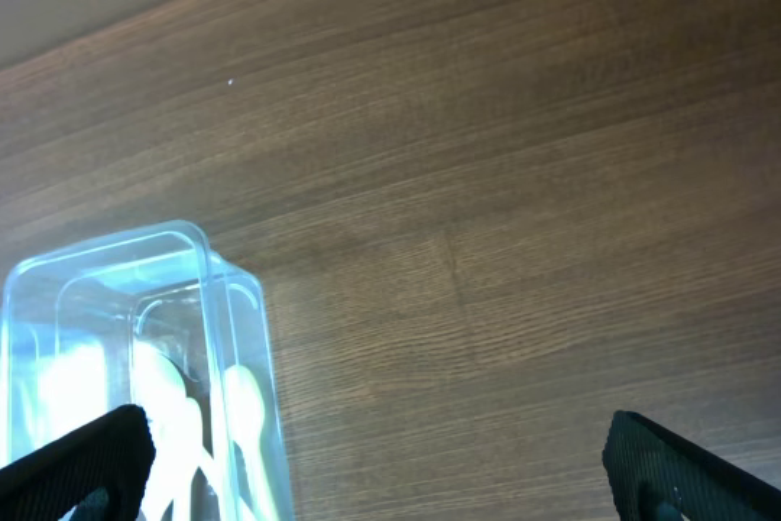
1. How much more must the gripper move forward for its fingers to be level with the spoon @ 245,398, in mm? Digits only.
189
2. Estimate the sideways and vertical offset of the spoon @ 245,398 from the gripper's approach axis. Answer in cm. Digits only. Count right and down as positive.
(-9.5, 15.7)
